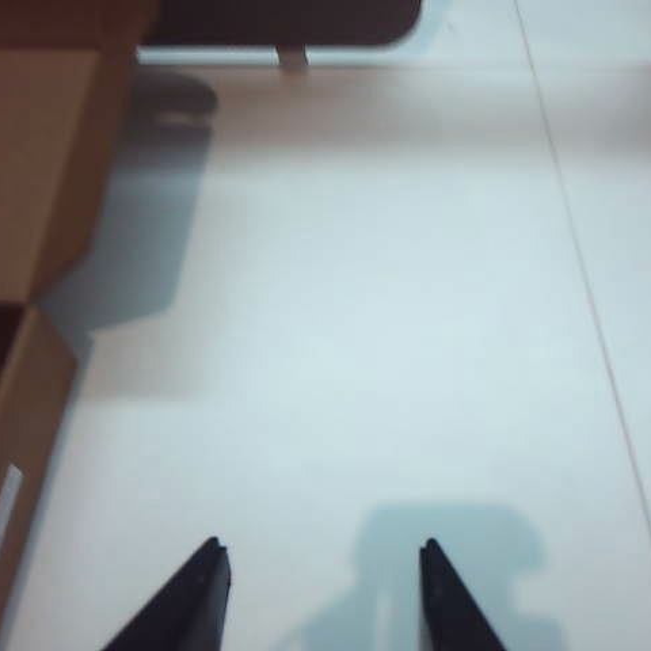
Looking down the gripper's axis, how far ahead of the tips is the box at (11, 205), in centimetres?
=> 25.5cm
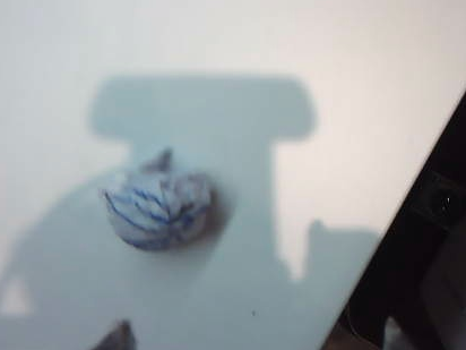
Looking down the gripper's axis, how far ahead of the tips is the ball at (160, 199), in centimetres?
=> 8.7cm
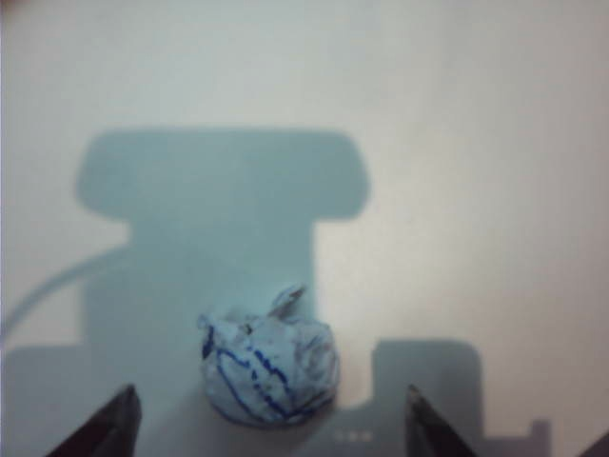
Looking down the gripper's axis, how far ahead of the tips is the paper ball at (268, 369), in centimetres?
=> 0.9cm
